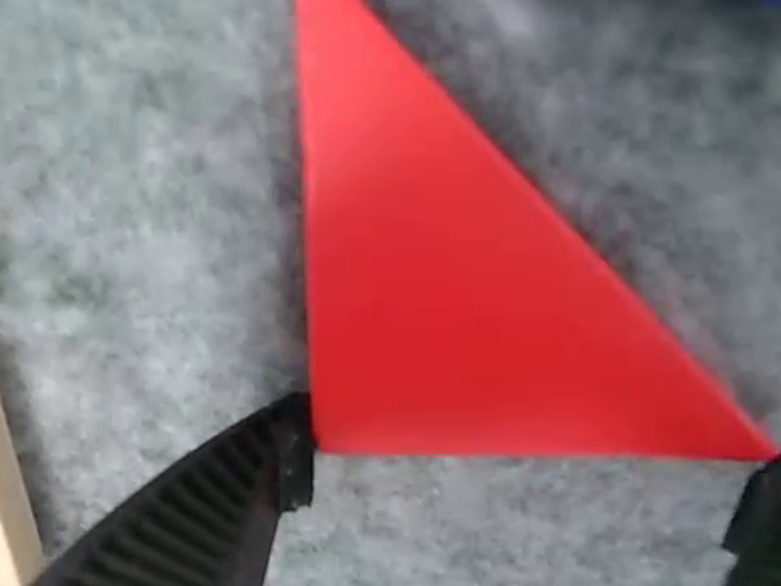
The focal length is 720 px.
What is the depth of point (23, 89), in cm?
9.8
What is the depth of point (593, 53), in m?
0.09
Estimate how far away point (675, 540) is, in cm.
12.5
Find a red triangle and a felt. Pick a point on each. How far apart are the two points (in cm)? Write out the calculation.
Red triangle: at (472, 330), depth ≈ 9.9 cm
Felt: at (100, 58), depth ≈ 9.5 cm
Difference across the image ≈ 6.1 cm
Depth difference = 9.9 - 9.5 = 0.4 cm
Total distance = sqrt(difference across the image^2 + depth difference^2) = sqrt(6.1^2 + 0.4^2) = 6.1 cm
